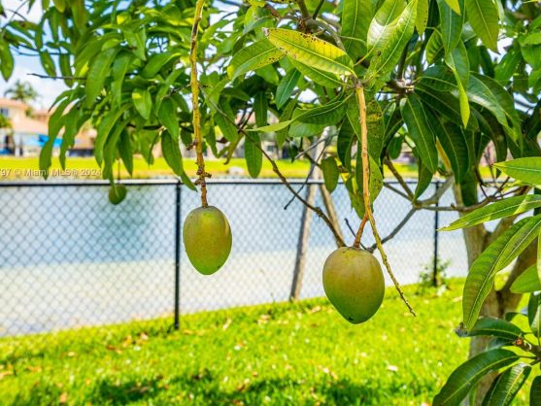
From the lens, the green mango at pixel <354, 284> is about 113 centimeters away.
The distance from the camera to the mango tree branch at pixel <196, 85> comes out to 118 centimeters.
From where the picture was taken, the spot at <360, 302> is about 114 centimeters away.
